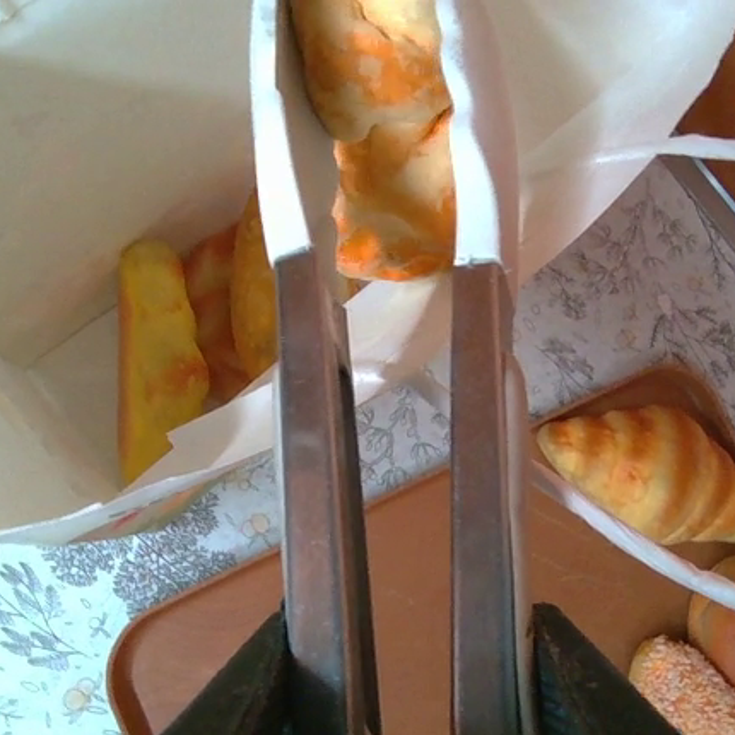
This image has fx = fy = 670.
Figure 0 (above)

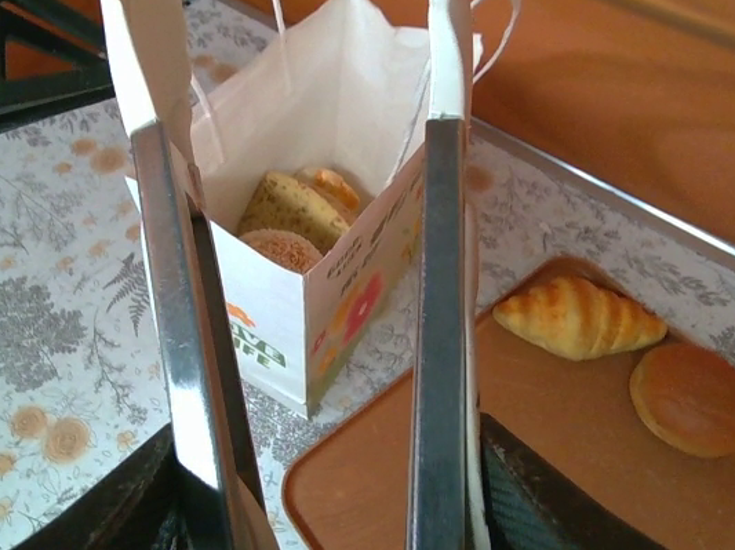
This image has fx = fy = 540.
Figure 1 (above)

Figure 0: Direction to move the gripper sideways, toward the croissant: right.
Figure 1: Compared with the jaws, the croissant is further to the right in the image.
